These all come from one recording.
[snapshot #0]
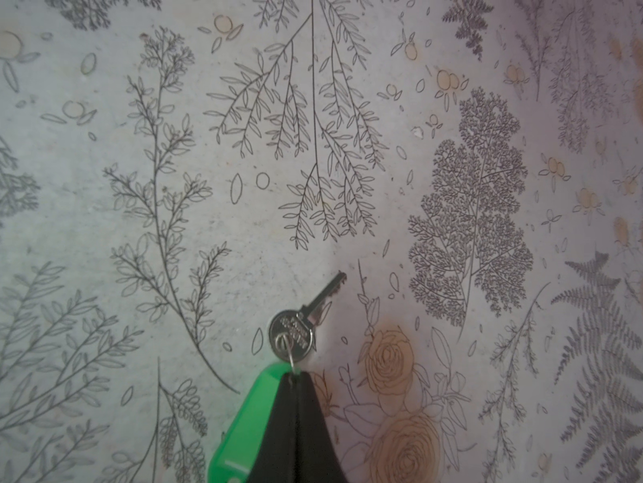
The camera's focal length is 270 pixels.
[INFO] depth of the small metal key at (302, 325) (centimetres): 11.1
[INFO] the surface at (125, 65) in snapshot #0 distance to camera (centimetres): 9.0
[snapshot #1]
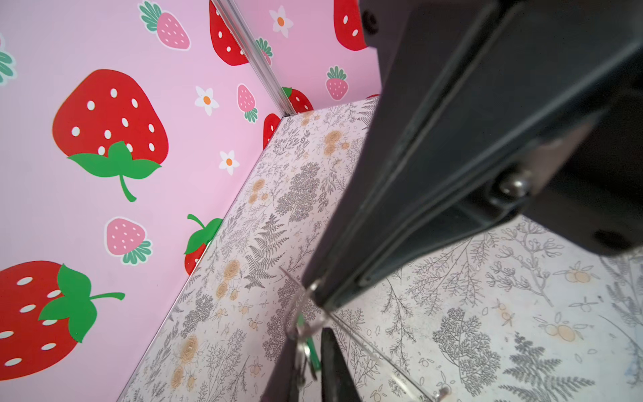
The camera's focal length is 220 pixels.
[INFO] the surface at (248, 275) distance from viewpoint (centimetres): 44.0
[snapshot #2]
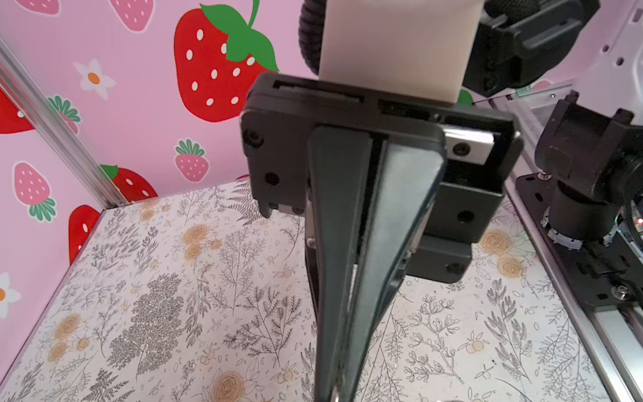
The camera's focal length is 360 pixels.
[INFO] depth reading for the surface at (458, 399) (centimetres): 31.9
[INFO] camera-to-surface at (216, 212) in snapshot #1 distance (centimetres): 60.1
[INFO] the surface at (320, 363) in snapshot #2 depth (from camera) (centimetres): 9.2
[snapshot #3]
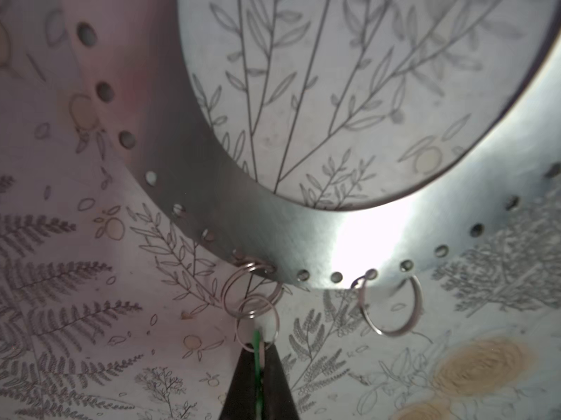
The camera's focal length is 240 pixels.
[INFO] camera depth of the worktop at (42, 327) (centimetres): 9.1
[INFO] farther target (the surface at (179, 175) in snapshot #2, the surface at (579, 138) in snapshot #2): surface at (179, 175) in snapshot #2
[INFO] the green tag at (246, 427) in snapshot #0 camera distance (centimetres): 9.6
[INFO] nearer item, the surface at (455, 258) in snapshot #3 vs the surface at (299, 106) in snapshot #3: surface at (299, 106) in snapshot #3
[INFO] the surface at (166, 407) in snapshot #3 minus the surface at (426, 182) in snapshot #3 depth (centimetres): 4.2
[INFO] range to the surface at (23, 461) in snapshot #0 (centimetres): 7.3
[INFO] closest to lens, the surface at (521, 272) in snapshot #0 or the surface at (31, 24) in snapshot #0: surface at (31, 24) in snapshot #0
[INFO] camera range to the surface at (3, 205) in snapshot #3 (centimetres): 7.0
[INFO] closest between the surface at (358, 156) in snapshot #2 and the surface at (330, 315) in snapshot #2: surface at (330, 315) in snapshot #2
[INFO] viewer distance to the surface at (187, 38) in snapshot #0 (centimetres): 10.0
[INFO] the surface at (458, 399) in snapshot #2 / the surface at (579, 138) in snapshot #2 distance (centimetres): 25.1
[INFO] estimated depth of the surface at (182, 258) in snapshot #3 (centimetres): 8.1
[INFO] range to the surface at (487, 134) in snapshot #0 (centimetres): 16.7
